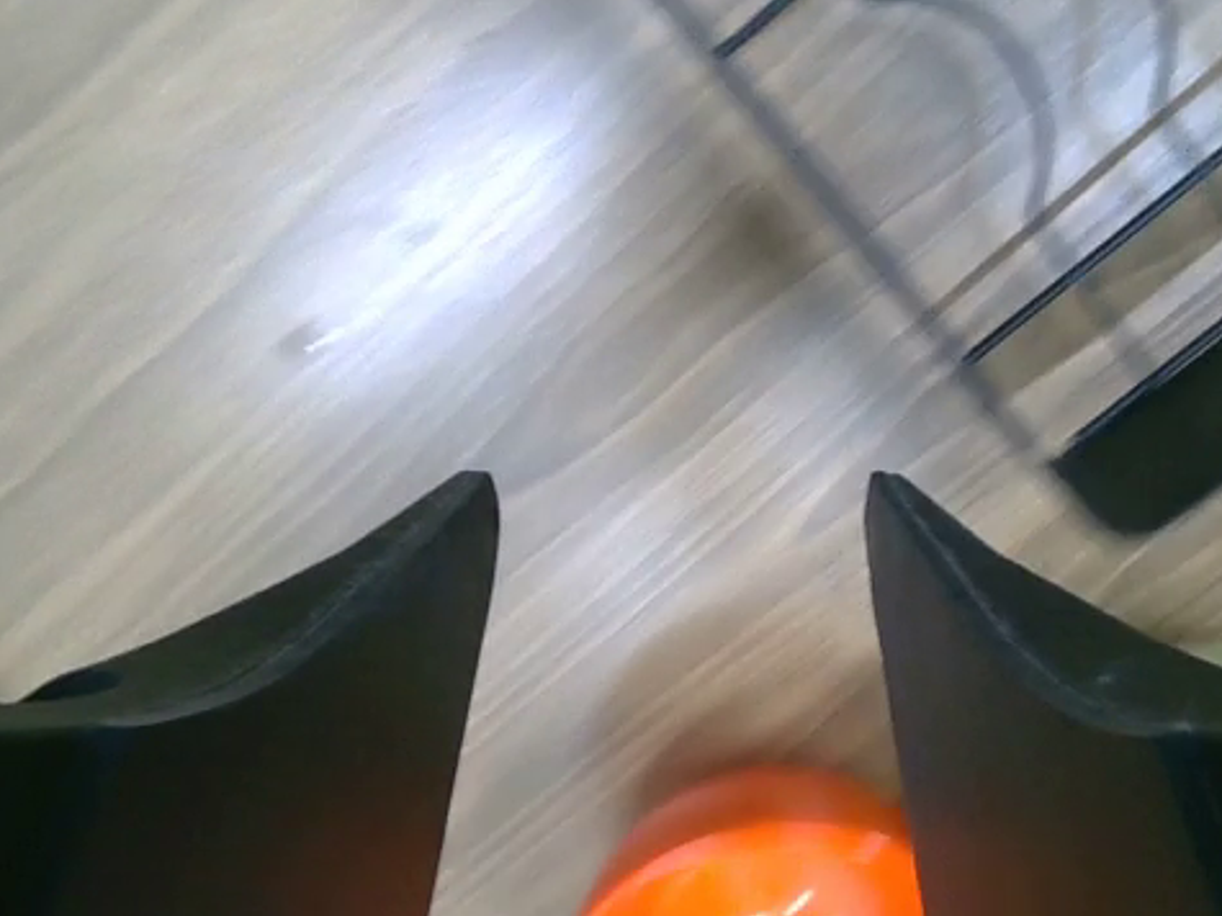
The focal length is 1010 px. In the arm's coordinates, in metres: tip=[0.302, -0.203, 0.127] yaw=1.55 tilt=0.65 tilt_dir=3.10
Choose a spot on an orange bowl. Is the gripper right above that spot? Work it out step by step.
Orange bowl: pixel (832, 906)
Going straight down, the gripper lands at: (688, 345)
Offset right in the picture ≈ 0.038 m
Offset up in the picture ≈ -0.148 m
Picture right, in the arm's axes = (cos(yaw), sin(yaw)) = (cos(1.55), sin(1.55)) = (0.021, 1.000)
Picture up, in the arm's axes = (-sin(yaw), cos(yaw)) = (-1.000, 0.021)
Move = offset right * picture right + offset up * picture up = 0.038 * (0.021, 1.000) + (-0.148) * (-1.000, 0.021) = (0.149, 0.035) m
Target = tip + move = (0.302, -0.203) + (0.149, 0.035) = (0.451, -0.168) m
Distance to move = sqrt(0.149^2 + 0.035^2) = 0.153 m
Lined up (within 0.02 m)? 0.153 >= 0.02, so no
